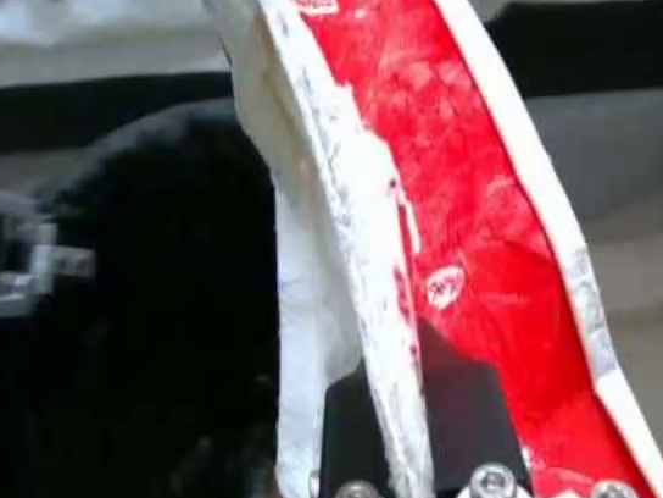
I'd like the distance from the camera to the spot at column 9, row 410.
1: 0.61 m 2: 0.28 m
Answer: 2
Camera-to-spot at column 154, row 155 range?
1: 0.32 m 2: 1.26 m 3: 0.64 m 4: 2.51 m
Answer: 1
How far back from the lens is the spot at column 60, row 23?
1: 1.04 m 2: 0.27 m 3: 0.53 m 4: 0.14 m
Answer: 3
